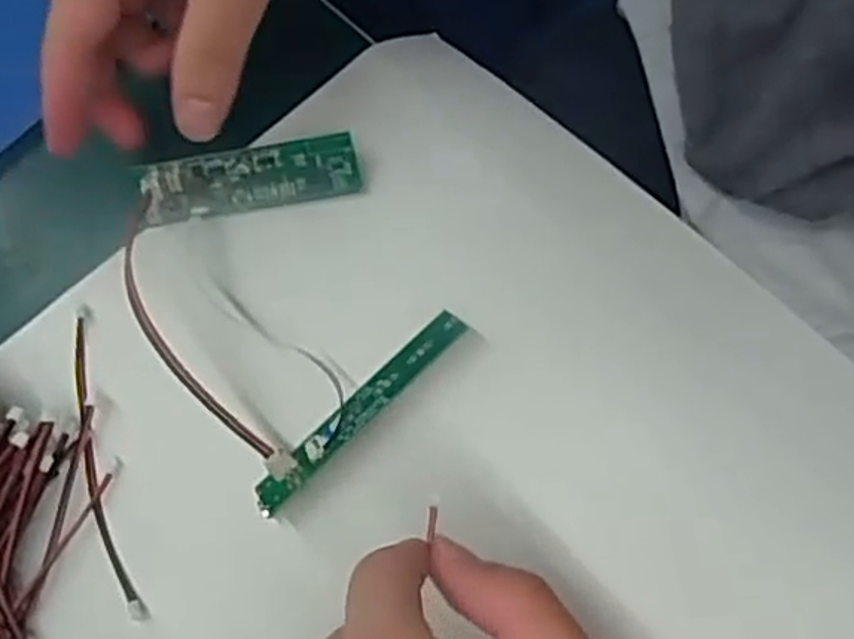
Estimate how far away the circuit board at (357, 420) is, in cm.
28.2
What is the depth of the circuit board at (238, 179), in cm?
30.9
